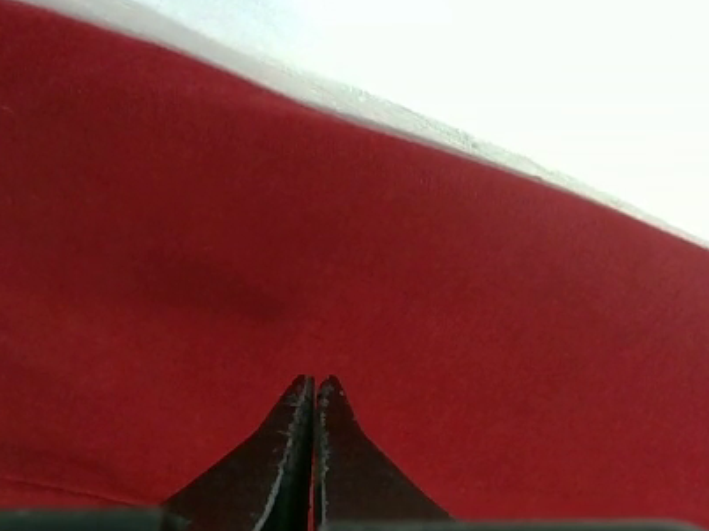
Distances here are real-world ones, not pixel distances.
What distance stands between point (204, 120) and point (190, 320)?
0.047 metres

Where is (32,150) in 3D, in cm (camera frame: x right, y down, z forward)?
(-6.6, -2.3, 14.0)

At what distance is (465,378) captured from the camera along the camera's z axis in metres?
0.180

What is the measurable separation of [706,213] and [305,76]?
0.351 ft

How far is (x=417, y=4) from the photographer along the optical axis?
0.147 metres

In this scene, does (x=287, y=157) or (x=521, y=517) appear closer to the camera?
(x=287, y=157)

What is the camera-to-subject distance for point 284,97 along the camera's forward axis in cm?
14.8

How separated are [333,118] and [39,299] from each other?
77 mm

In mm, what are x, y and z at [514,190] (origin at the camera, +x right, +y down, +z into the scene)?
(37, -17, 162)

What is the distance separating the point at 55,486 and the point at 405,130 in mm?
123

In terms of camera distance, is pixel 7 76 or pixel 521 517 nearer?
pixel 7 76

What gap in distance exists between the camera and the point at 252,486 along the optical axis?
0.087m

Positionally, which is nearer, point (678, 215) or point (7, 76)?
point (7, 76)

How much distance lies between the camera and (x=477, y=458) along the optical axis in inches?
7.56

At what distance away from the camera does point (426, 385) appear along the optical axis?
0.588 ft

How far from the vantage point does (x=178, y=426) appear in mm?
172

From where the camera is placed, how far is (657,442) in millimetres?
198

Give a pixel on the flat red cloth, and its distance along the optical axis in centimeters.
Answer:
(37, 234), 14.7 centimeters
